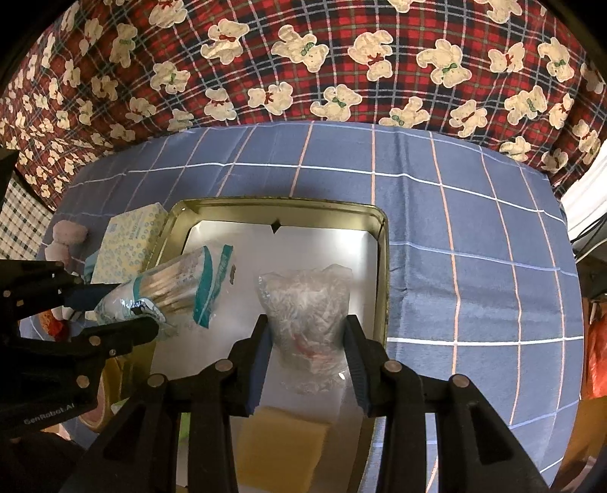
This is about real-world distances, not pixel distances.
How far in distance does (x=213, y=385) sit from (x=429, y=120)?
15.09 inches

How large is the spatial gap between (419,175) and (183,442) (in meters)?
0.363

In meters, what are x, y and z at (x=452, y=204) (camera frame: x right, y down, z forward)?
(0.169, -0.066, 0.226)

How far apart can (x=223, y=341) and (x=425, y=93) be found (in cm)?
37.9

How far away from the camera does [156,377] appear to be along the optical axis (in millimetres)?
64

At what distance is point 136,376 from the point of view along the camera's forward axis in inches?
6.05

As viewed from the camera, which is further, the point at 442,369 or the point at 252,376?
the point at 442,369

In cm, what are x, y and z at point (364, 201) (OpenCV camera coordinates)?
(6.2, -6.3, 23.7)

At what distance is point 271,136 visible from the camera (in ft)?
0.983

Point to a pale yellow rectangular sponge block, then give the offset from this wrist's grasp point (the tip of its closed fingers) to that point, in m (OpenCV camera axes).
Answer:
(280,444), offset (-0.017, 0.081, -0.014)

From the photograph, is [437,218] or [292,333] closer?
[292,333]

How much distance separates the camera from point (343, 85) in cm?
25.0

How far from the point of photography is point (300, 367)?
115mm

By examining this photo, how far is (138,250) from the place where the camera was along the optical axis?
17.6 cm

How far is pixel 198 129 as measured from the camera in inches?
13.12

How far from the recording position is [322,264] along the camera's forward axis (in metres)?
0.199

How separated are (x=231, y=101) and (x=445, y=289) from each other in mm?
382

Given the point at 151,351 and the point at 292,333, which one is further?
the point at 151,351
